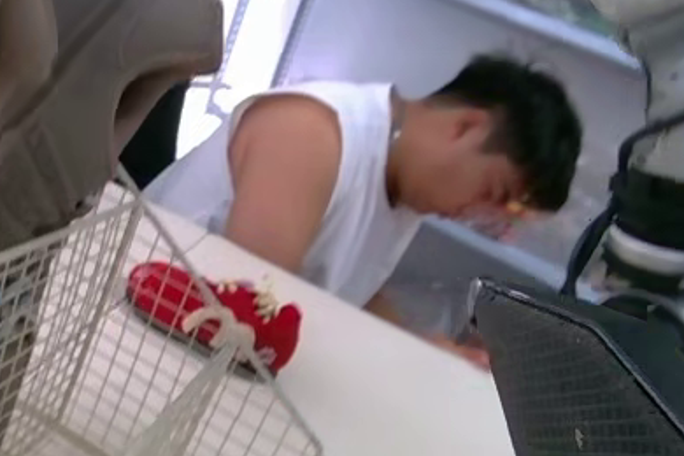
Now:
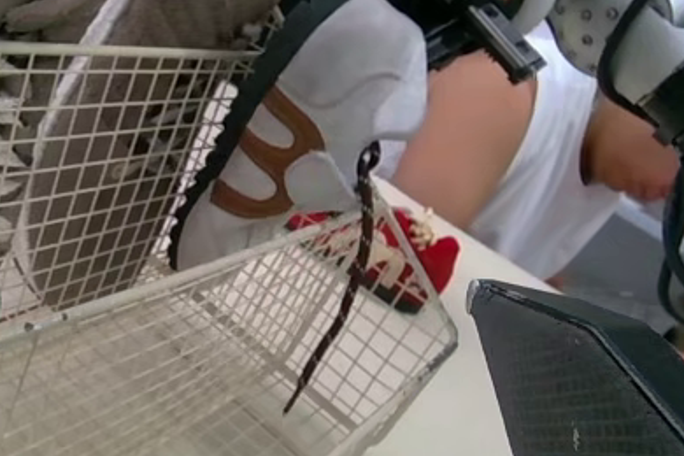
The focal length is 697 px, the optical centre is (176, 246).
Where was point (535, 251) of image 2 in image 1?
[359, 274]
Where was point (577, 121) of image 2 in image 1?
[379, 156]
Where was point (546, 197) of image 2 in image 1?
[362, 226]
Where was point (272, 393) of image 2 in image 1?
out of view
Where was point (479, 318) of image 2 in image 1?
on the gripper
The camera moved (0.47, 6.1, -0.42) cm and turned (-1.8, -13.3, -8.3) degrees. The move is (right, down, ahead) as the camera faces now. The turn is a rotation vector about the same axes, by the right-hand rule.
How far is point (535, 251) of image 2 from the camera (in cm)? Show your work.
Match in image 1: (359, 274)
Lens distortion: small
Without the rotation = (359, 274) rotated by (1.8, 13.3, 8.3) degrees = (541, 295)
Parallax in y = 295 - 251 = 44 px
Pixels from centre = 295 - 246 = 49 px
Depth = (focal length * move down - pixels from centre * move ahead) / parallax = (697 * 6.1 - 49 * (-0.42)) / 44 = (4251.7 - (-20.58)) / 44 = 4272.28 / 44 = 97.1 cm
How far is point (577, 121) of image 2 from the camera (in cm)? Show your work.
Match in image 1: (379, 156)
Lens distortion: small
Without the rotation = (379, 156) rotated by (1.8, 13.3, 8.3) degrees = (586, 169)
Parallax in y = 169 - 121 = 48 px
Pixels from centre = 169 - 246 = -77 px
Depth = (focal length * move down - pixels from centre * move ahead) / parallax = (697 * 6.1 - (-77) * (-0.42)) / 48 = (4251.7 - 32.34) / 48 = 4219.36 / 48 = 87.9 cm
